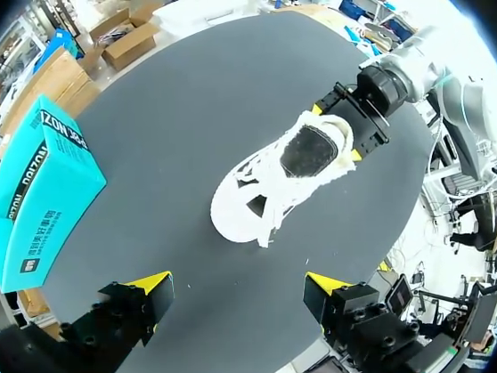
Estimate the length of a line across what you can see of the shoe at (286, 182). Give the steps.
Physical size ≈ 8.0 cm
Opposite edges: (259, 151), (304, 201)
Size in pixels = √((304 - 259)² + (201 - 151)²) = 67 px
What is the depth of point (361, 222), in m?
0.282
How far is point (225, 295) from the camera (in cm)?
25.9
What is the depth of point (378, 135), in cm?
22.2
